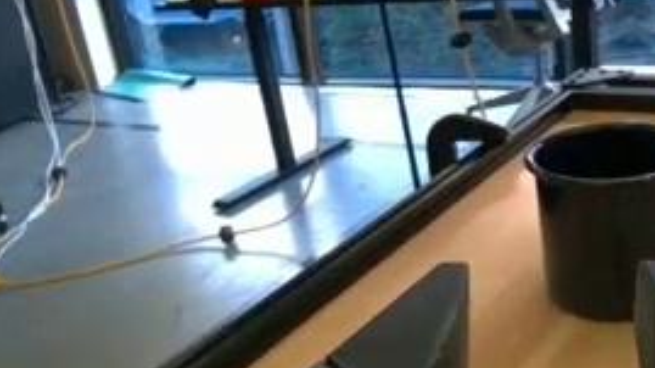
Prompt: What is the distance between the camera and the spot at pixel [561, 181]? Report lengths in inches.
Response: 16.4 in.

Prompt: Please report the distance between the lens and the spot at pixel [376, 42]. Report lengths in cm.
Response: 368.1 cm.

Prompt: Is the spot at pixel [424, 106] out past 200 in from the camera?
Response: No.

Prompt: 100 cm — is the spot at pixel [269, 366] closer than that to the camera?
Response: Yes.

